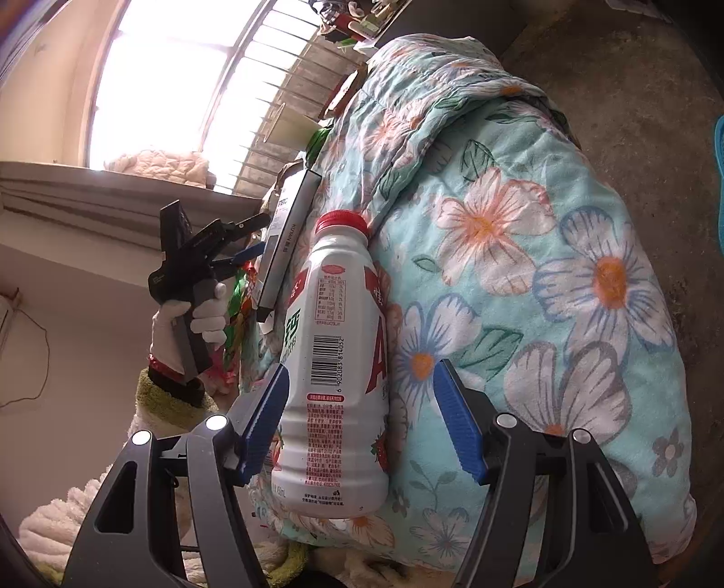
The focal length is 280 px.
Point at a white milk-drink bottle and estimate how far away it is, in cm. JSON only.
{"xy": [330, 454], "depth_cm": 12.0}
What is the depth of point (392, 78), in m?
0.23
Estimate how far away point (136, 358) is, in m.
1.35
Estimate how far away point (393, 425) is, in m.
0.14
